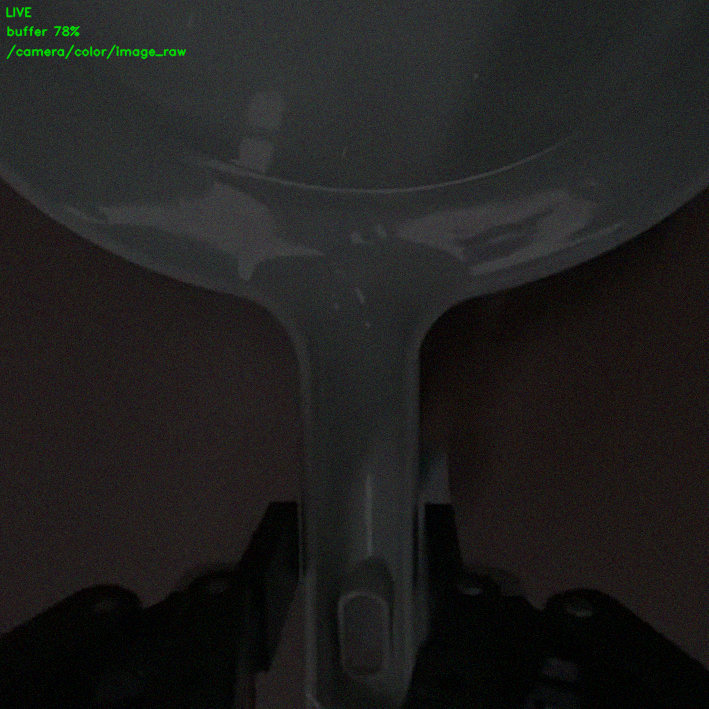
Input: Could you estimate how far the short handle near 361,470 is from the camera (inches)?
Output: ~6 inches.
